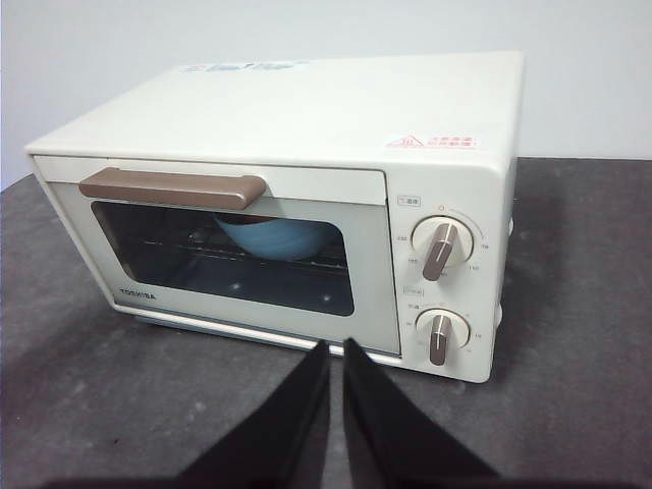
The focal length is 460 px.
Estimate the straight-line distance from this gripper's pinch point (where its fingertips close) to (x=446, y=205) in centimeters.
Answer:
15.7

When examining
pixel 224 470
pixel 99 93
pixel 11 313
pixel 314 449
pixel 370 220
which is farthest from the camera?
pixel 99 93

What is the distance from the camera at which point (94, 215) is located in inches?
15.08

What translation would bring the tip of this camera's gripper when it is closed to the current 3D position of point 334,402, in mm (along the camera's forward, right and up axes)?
(246, -1, -99)

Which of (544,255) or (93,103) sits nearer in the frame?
(544,255)

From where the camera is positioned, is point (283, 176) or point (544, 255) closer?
point (283, 176)

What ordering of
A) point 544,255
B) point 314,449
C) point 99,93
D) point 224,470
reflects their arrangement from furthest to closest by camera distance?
point 99,93 > point 544,255 > point 314,449 > point 224,470

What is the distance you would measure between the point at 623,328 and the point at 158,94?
46.3 centimetres

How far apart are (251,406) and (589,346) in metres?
0.285

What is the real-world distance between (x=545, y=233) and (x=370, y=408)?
0.490 metres

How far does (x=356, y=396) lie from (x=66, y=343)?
1.556 ft

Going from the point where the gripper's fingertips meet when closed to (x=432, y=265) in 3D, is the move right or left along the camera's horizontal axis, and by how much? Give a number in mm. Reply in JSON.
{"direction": "right", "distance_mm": 56}

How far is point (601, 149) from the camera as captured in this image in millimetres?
626

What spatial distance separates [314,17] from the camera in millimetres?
636

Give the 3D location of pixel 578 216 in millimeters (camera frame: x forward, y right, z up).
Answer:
(535, 283, 31)

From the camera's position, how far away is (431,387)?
1.221 feet

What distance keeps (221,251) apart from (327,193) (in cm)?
24.7

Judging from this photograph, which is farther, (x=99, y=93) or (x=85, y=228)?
(x=99, y=93)

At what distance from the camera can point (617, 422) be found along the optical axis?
1.078 feet

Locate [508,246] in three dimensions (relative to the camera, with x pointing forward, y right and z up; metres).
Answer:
(0.507, 0.192, -0.003)

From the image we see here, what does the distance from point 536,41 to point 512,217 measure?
22.3 centimetres

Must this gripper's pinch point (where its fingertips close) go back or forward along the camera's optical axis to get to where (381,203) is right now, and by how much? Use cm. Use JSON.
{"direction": "forward", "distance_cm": 15.0}

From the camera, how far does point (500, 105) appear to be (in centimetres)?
29.8

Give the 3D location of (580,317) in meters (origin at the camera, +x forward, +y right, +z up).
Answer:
(0.412, 0.219, -0.066)

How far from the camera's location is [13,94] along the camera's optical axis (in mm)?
877

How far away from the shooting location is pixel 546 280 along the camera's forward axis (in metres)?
0.456

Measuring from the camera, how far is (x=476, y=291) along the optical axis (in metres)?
0.288
